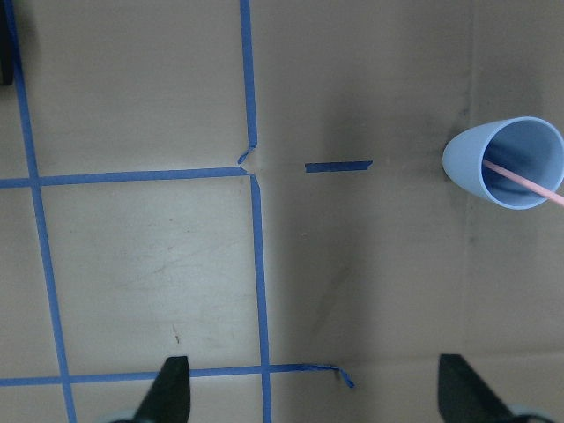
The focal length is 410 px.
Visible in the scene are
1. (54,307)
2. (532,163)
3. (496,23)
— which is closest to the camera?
(532,163)

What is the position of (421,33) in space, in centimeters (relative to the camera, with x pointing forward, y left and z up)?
(42.6, -14.2, 18.5)

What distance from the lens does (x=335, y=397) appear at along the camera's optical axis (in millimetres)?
501

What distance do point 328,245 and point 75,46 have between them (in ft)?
1.122

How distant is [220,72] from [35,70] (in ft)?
0.632

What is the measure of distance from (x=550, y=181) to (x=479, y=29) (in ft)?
0.589

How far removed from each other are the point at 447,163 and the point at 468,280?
146 millimetres

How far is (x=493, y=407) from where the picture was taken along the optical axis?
0.363ft

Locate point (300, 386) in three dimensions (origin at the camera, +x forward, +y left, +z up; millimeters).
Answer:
(497, -17, -214)

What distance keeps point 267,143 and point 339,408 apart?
335 millimetres

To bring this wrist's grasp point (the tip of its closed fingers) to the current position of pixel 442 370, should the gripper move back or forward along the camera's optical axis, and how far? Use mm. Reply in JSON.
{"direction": "back", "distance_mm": 20}

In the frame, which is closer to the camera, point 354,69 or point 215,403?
point 354,69

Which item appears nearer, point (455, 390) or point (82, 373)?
point (455, 390)

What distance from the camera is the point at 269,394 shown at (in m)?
0.498

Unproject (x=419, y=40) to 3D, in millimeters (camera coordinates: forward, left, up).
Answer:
(427, -140, 178)

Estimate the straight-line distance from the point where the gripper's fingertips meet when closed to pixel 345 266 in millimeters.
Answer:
316

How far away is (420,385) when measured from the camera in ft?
1.642

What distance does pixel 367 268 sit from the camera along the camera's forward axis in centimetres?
47.2

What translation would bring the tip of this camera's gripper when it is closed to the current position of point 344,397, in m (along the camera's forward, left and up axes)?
(0.341, -0.060, -0.170)

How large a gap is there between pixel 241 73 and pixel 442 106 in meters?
0.218

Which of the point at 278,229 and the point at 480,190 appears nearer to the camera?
the point at 480,190

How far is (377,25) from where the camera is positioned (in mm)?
423

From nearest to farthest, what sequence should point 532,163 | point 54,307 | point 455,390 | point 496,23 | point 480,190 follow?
point 455,390 < point 480,190 < point 532,163 < point 496,23 < point 54,307

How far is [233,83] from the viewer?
0.431 metres

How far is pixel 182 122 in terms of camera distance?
437mm

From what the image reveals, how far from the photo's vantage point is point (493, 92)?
1.442 ft

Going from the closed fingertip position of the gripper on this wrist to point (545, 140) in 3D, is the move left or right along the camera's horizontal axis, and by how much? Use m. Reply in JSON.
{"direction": "right", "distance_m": 0.220}
